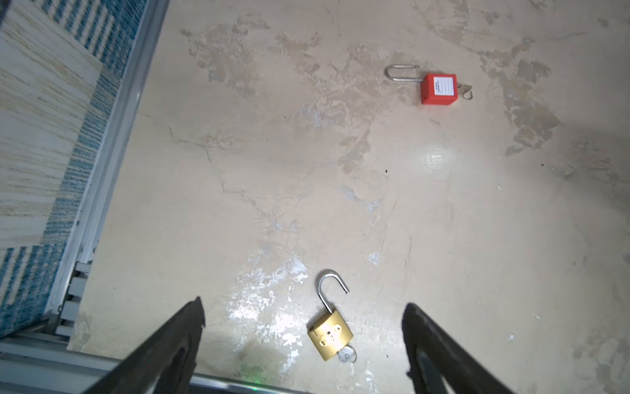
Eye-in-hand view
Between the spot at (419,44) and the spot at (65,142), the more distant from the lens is the spot at (419,44).
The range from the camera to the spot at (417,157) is 0.339 m.
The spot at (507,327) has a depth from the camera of 0.319 m.
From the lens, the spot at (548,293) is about 0.330 m away.
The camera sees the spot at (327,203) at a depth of 0.322 m.
